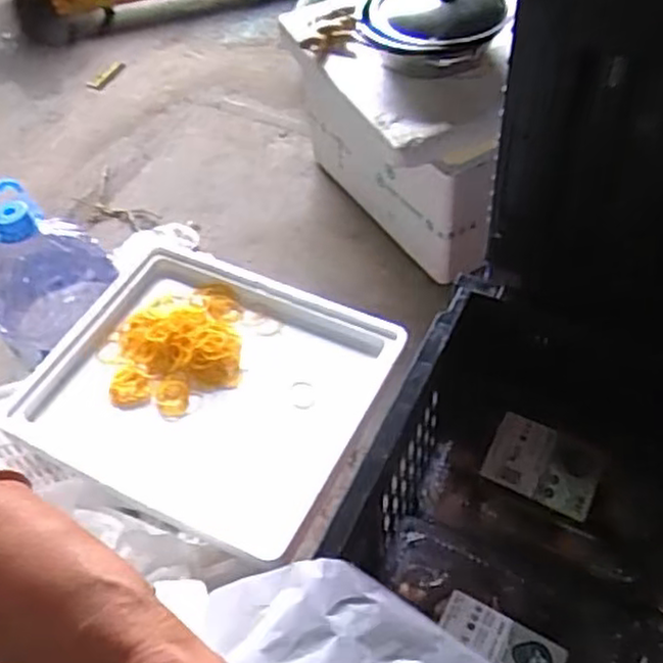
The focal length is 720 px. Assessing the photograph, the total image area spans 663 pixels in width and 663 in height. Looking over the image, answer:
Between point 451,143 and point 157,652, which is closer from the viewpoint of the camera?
point 157,652

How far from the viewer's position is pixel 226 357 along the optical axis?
109.4 centimetres

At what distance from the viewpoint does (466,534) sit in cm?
52.9

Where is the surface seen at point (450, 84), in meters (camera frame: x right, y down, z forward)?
(0.232, -0.485, 1.418)

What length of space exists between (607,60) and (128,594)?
0.360 meters

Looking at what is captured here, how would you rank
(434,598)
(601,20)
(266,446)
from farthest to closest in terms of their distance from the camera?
(266,446) → (434,598) → (601,20)

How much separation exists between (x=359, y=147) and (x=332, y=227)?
0.226 metres

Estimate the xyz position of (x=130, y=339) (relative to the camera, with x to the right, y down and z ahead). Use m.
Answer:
(-0.320, 0.013, 1.156)

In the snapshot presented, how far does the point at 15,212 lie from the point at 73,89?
1336mm

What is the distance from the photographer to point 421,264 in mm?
1581

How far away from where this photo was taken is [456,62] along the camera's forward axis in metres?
1.371

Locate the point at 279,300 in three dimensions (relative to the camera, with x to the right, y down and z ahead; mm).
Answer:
(-83, -49, 1149)

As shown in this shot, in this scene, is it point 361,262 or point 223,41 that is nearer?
point 361,262

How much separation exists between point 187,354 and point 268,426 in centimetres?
17.1

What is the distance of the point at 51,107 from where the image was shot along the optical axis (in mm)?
2343

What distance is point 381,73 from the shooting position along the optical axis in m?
1.464

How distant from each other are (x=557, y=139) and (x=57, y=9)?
2.576 m

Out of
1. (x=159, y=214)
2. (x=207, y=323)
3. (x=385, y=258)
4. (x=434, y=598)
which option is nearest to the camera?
(x=434, y=598)

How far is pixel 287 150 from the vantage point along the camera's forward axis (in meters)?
1.959

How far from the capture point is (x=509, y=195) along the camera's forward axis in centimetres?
50.1

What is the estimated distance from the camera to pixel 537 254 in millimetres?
519

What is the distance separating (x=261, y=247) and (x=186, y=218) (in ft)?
0.694
